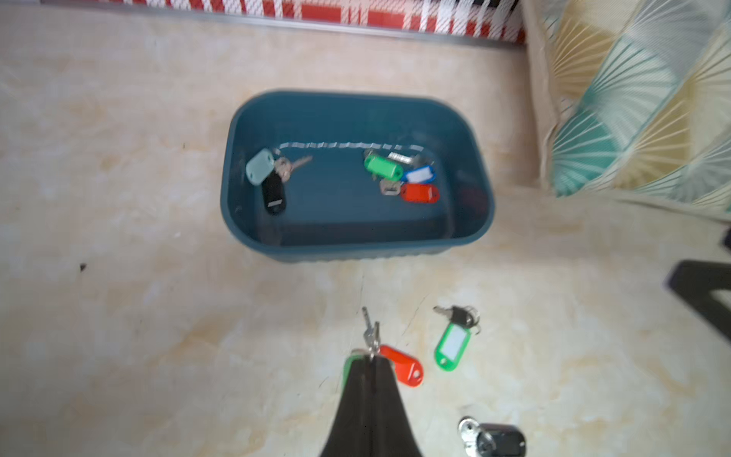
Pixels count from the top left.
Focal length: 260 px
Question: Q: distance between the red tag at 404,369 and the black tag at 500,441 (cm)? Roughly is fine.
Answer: 10 cm

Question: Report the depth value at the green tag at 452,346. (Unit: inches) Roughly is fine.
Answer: 10 in

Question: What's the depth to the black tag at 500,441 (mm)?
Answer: 226 mm

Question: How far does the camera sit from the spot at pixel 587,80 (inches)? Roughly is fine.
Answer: 10 in

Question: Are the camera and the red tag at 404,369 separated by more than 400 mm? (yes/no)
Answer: no

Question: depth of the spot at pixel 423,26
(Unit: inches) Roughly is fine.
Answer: 19 in

